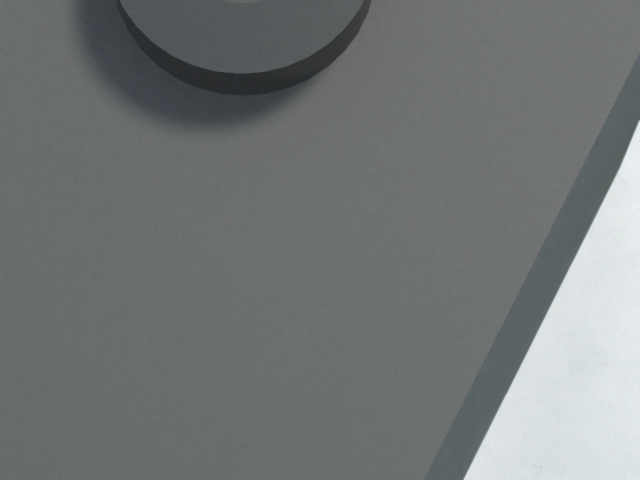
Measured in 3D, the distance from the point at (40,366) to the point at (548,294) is 33.2 centimeters.
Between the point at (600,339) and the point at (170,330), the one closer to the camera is the point at (170,330).
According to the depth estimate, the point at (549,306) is 107.5 centimeters from the camera.
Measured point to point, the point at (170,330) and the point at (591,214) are 36.7 centimeters apart.
